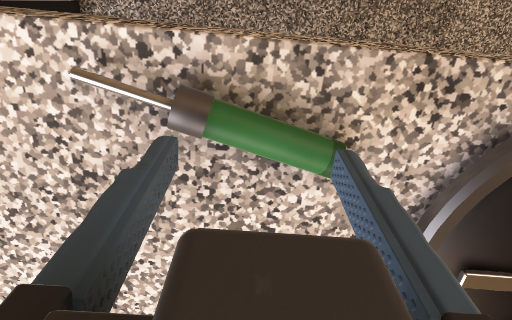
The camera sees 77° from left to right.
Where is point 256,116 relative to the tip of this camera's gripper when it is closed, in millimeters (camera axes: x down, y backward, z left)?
(-24, -16, 0)

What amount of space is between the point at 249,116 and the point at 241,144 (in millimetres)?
17

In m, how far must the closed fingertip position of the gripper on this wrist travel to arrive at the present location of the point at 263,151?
0.019

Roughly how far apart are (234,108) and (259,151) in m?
0.029

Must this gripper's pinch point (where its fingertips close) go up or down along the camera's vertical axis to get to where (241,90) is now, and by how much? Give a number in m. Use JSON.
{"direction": "up", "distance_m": 0.041}

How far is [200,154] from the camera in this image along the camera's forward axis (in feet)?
0.701

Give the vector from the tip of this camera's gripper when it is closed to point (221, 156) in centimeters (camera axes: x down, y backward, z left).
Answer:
(-0.1, -4.6, 2.3)

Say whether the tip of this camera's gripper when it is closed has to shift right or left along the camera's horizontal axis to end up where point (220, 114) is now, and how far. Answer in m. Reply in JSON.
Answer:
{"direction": "left", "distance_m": 0.020}

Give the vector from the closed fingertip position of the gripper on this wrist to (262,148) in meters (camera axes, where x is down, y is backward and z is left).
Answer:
(-0.005, -0.016, -0.003)

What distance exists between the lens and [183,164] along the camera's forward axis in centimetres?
21.7

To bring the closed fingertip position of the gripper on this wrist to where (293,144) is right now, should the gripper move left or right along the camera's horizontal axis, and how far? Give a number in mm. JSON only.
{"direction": "right", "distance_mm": 21}

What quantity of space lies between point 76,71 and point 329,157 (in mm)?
148

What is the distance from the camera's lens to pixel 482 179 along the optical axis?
0.197 m

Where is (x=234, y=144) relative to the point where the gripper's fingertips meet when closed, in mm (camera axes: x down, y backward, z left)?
(-8, -18, 13)

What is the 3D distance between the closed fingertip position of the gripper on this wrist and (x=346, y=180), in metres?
0.048

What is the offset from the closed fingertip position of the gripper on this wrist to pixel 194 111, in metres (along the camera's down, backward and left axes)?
(-0.025, -0.006, 0.034)

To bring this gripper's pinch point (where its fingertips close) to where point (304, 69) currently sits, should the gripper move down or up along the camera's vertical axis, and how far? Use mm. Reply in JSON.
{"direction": "up", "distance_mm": 52}

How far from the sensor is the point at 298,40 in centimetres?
18.6

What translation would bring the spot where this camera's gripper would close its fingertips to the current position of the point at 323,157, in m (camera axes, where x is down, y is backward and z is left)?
(0.000, -0.019, -0.039)

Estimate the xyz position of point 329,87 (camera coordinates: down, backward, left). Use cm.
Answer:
(-4.4, -19.4, -4.4)
